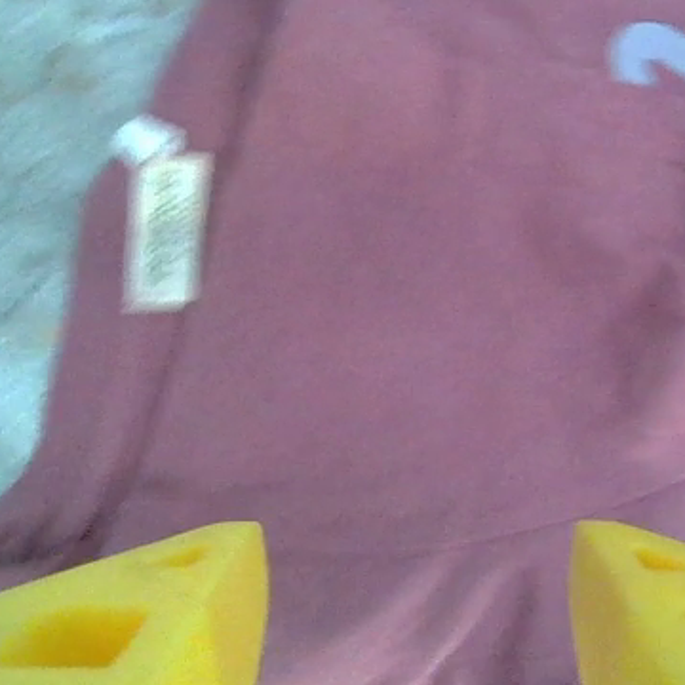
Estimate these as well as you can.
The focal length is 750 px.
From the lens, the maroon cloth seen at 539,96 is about 228 millimetres away.
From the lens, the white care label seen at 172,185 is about 208 millimetres away.
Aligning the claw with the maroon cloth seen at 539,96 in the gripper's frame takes 37 millimetres right and 25 millimetres up.
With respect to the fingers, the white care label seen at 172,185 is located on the left.
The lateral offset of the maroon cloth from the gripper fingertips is 37 millimetres right.
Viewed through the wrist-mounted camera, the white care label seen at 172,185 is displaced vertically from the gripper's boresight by 6 millimetres up.
